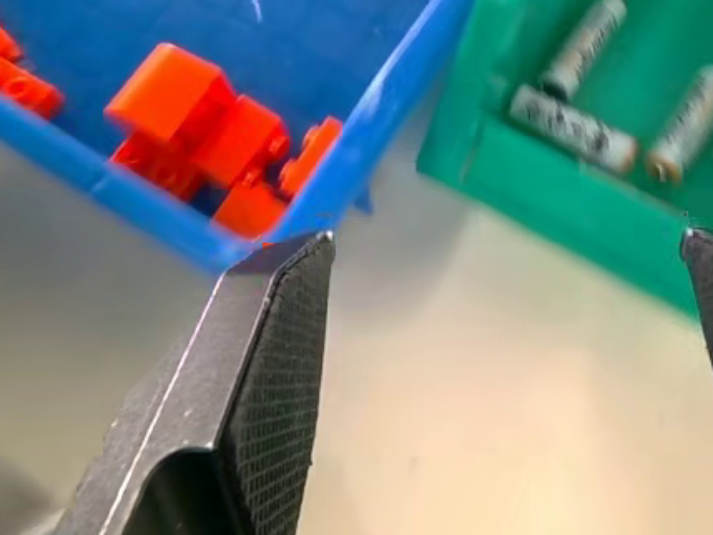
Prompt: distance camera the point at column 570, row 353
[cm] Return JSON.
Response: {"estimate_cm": 22.0}

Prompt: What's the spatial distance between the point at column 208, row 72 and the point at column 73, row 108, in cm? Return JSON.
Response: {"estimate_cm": 6.8}

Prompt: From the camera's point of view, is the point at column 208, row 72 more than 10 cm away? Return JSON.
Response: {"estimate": true}

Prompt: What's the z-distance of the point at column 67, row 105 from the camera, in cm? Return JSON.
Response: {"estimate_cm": 25.4}

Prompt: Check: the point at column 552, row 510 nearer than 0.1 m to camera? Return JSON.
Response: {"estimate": false}

